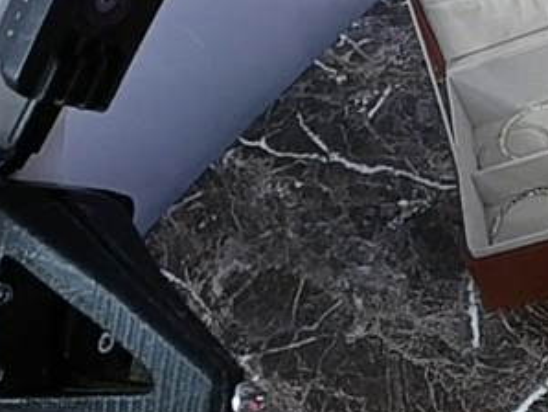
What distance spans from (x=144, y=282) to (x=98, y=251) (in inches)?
0.58

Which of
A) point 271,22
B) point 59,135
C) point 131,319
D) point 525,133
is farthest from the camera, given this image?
point 271,22

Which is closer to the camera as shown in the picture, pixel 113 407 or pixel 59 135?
pixel 113 407

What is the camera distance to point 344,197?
52.1 centimetres

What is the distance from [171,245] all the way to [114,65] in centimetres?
44.6

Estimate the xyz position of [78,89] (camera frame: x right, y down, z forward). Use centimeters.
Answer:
(-5.4, -3.2, 16.7)

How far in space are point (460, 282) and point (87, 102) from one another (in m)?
0.311

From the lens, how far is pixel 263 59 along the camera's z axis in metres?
0.699

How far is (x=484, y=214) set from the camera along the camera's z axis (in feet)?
1.337

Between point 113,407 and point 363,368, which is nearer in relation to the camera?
point 113,407

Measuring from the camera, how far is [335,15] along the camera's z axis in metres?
0.729

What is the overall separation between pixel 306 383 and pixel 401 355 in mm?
73

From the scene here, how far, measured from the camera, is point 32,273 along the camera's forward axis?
14.2 cm

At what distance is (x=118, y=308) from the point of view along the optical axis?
0.135m

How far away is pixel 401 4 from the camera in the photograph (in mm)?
654

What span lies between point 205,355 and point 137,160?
0.554m

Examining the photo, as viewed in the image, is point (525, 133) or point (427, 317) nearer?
point (427, 317)

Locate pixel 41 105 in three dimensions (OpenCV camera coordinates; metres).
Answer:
(-0.066, -0.028, 0.168)

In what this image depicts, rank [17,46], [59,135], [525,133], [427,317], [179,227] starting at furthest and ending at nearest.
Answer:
[179,227], [525,133], [427,317], [59,135], [17,46]

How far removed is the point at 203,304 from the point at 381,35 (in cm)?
33.2

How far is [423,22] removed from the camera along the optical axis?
444mm

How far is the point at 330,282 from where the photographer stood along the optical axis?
0.474 metres

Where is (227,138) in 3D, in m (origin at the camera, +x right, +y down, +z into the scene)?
(-0.053, -0.076, 0.712)
